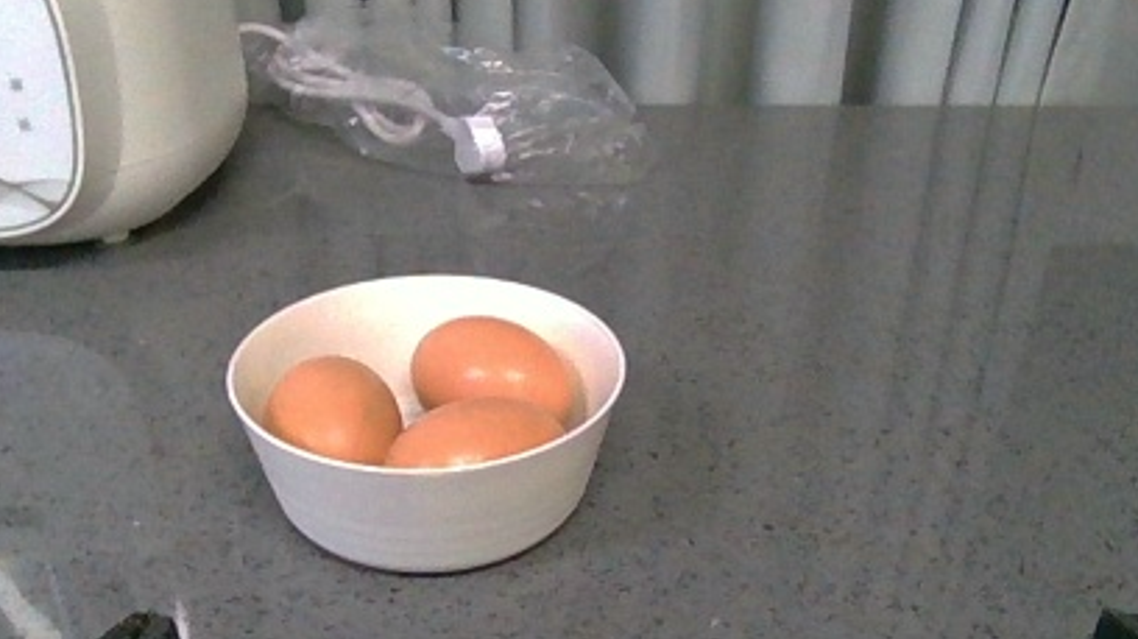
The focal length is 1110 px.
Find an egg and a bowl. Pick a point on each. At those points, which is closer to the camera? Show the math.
Egg: pixel (472, 355), depth ≈ 35.3 cm
Bowl: pixel (453, 520), depth ≈ 29.8 cm
Comparison: 29.8 < 35.3
Closer to the camera: bowl
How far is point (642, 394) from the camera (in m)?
0.409
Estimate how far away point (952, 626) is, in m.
0.304
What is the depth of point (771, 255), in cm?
52.1
